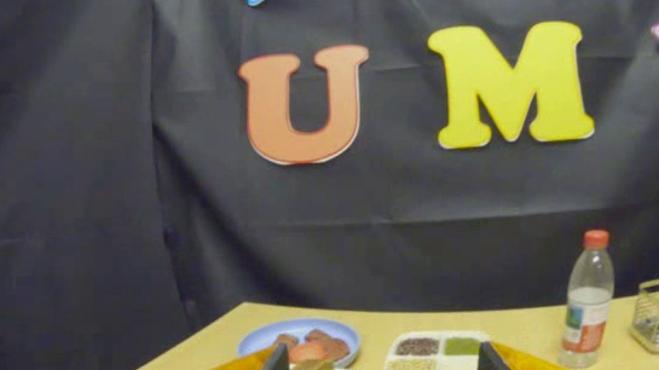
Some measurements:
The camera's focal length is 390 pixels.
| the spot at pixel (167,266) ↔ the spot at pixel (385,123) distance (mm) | 709 |
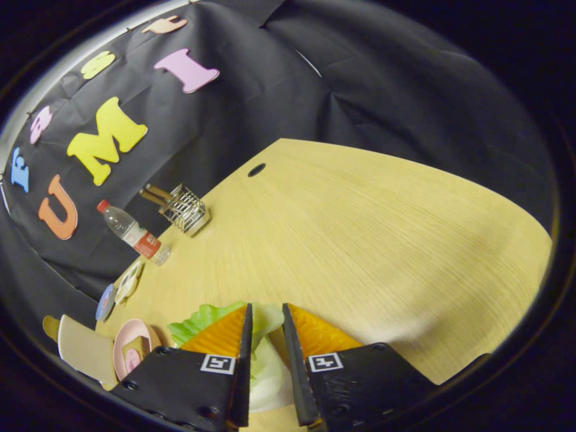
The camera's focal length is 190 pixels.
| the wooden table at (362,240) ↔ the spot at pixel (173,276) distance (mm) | 341 |
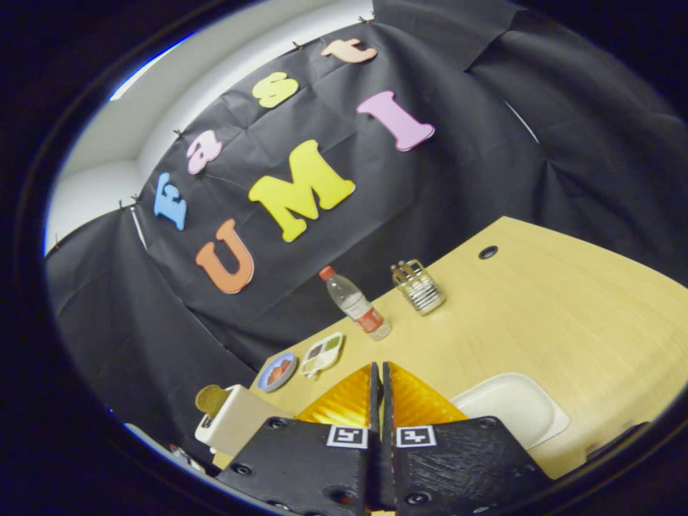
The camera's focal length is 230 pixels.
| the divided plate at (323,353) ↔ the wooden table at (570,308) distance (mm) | 625 |
